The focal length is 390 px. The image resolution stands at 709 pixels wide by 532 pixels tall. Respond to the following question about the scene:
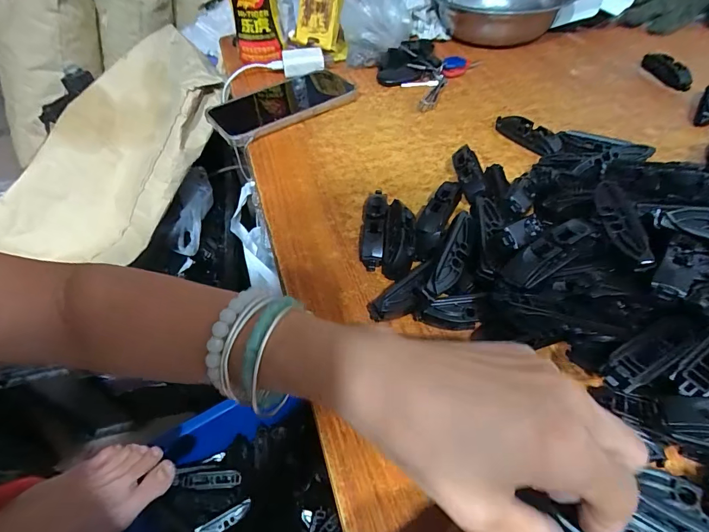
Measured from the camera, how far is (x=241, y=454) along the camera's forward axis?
56.2 cm

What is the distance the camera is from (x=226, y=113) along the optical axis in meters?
0.446

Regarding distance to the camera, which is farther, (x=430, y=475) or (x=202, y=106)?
(x=202, y=106)

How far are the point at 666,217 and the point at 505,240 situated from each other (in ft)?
0.320

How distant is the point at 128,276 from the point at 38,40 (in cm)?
135.1

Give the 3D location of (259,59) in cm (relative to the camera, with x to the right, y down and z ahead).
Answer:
(-12.7, -27.7, 51.7)

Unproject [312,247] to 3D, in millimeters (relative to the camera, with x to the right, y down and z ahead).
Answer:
(-33, -15, 310)

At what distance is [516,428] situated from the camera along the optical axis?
0.432ft

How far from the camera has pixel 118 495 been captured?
36.9 cm

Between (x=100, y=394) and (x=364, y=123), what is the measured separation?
26.59 inches

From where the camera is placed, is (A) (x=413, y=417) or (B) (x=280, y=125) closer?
(A) (x=413, y=417)

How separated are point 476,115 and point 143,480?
0.518 meters

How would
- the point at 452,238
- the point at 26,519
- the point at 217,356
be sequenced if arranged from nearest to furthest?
the point at 217,356 < the point at 452,238 < the point at 26,519

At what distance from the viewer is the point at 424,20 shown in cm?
57.0

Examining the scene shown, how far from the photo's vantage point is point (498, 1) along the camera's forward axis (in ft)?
1.966

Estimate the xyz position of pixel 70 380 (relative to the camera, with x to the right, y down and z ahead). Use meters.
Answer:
(-0.500, 0.202, 0.678)

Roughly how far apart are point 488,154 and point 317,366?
30.6 centimetres

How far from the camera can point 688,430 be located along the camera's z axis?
18.2 centimetres

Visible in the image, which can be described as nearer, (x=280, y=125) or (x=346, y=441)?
(x=346, y=441)

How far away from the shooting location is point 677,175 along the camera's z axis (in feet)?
0.865

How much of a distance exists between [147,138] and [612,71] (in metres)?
0.743

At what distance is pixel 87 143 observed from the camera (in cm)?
68.6

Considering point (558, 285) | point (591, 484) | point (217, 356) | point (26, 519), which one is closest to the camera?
point (591, 484)
